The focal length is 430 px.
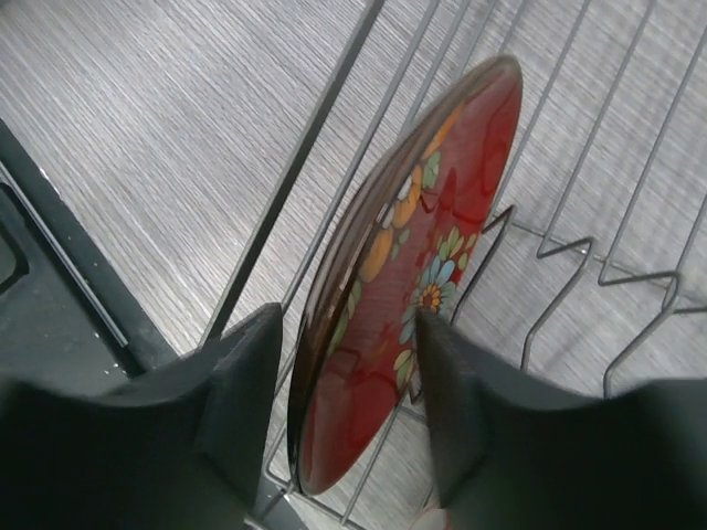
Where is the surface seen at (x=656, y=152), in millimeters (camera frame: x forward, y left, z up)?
(231, -163, 60)

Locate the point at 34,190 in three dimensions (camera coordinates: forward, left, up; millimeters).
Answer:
(278, 208, 48)

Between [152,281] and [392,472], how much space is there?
17.4 centimetres

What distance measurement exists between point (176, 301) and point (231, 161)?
0.090 meters

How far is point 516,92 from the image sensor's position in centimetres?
14.3

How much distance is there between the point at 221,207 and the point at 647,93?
0.249 metres

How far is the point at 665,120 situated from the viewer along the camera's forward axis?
9.05 inches

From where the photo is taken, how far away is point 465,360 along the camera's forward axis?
0.092 meters

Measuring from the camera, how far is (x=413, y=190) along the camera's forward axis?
0.121 m

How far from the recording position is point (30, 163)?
280mm

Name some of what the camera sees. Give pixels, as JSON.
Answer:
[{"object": "red floral plate", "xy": [409, 276]}]

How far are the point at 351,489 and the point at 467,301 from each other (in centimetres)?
11.7

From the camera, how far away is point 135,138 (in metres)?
0.271

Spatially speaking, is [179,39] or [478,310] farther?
[179,39]

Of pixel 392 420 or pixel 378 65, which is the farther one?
pixel 378 65

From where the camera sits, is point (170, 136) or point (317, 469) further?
point (170, 136)

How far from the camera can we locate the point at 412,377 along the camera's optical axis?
0.225 m

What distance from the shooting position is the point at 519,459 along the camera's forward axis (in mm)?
54
